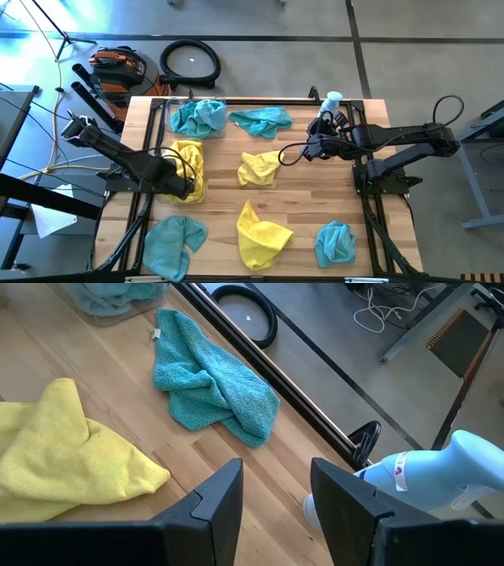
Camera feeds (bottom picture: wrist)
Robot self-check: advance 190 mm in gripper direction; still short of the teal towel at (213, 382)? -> Yes.
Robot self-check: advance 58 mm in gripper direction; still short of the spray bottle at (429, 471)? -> Yes.
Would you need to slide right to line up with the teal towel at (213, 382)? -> No.
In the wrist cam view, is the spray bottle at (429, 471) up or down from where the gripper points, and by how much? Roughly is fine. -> Down by 55 mm.
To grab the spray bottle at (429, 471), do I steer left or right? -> Right.
